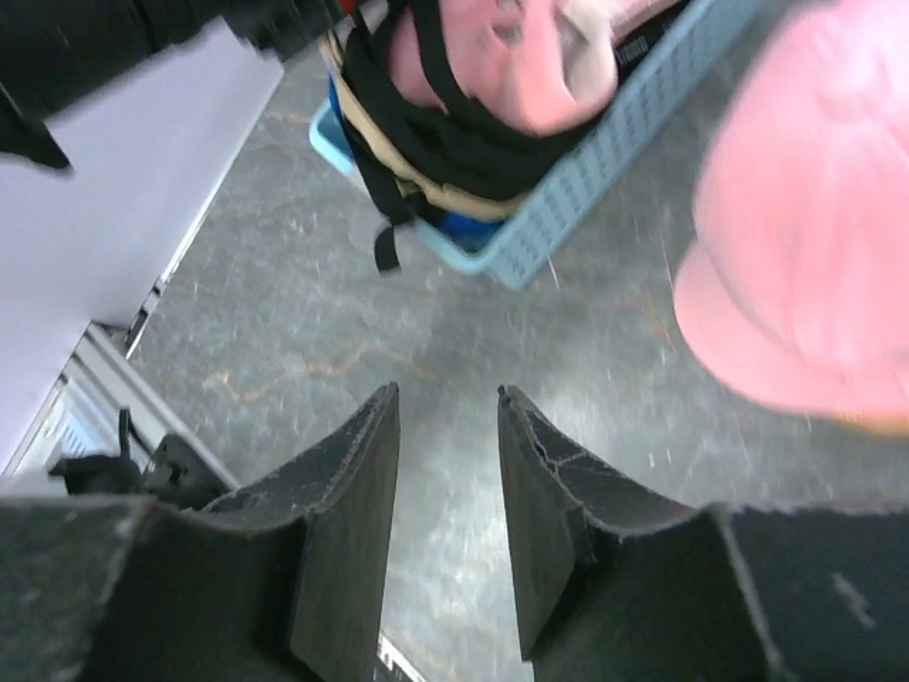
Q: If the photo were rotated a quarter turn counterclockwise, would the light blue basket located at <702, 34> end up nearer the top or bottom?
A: top
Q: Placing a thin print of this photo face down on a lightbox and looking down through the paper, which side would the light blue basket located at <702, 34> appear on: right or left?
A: left
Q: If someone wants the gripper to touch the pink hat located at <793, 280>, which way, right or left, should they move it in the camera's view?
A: right
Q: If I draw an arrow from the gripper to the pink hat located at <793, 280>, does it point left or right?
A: right
